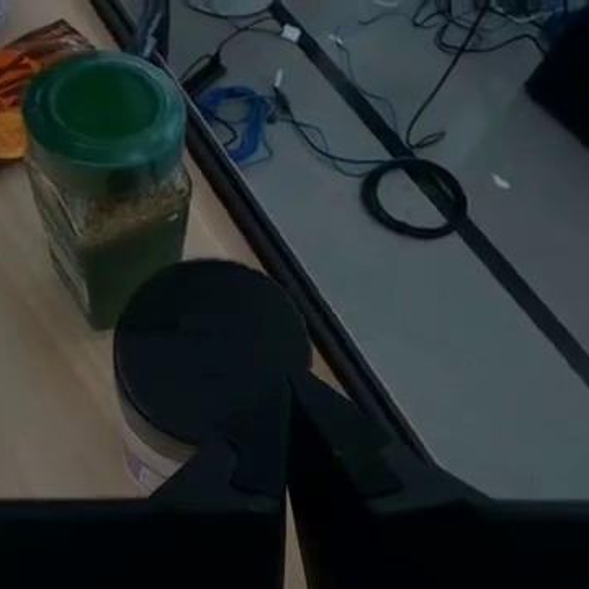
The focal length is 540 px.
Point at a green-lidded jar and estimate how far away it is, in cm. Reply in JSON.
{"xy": [105, 120], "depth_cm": 15.0}
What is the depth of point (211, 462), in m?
0.066
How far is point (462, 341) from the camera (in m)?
1.347
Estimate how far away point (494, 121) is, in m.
1.727
